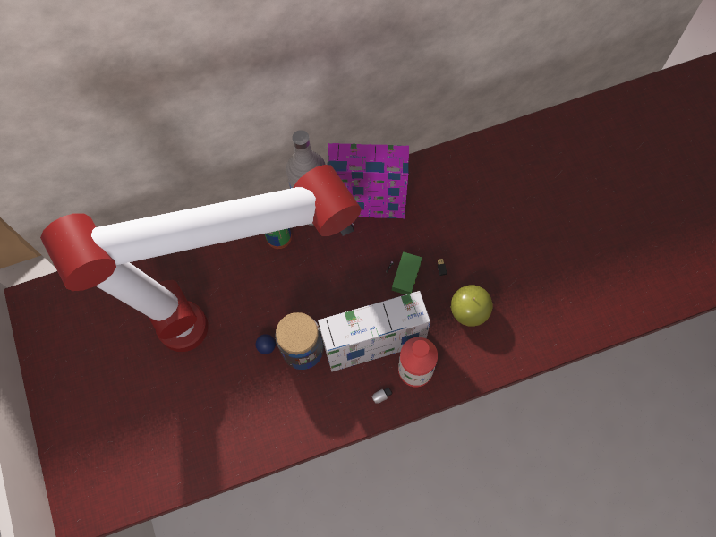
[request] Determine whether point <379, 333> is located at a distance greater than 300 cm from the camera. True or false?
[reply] False
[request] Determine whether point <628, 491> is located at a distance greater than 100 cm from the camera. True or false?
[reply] True
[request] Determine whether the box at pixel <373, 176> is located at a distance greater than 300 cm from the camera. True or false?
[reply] False
